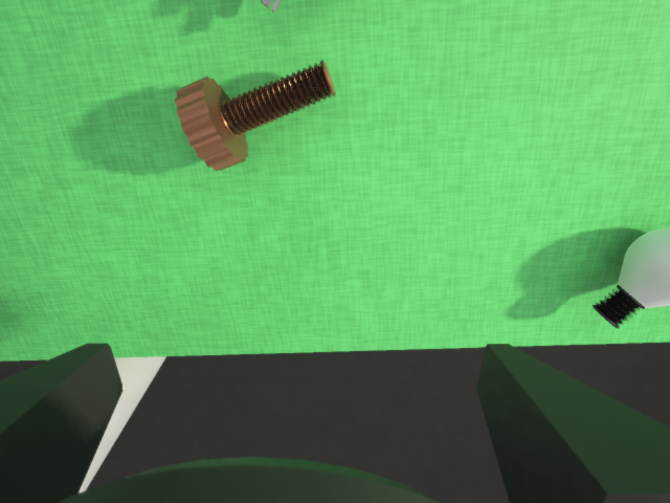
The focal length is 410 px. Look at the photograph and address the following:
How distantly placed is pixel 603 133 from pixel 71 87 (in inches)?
10.15

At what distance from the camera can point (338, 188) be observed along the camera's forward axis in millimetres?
215

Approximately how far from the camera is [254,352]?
0.870 ft

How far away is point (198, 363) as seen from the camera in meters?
1.406

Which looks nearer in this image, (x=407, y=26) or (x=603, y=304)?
(x=407, y=26)

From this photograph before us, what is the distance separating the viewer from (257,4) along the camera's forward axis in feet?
0.591

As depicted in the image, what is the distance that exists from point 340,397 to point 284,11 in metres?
1.417

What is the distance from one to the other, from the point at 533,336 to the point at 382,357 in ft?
3.795

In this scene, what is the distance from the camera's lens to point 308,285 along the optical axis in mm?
242

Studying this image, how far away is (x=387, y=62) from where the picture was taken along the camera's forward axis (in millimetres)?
188

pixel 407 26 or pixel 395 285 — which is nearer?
pixel 407 26

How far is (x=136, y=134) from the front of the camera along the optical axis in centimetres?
20.7

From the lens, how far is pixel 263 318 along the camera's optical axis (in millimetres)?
253

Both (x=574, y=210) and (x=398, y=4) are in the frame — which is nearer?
(x=398, y=4)

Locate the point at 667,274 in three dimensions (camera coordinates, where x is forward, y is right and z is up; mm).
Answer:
(193, 156, -11)

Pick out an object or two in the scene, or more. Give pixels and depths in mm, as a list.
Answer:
- bolt [244,113]: 175 mm
- bulb [641,279]: 202 mm

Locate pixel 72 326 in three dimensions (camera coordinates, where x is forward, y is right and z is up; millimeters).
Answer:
(261, -167, -48)

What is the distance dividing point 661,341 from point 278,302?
23.4 cm
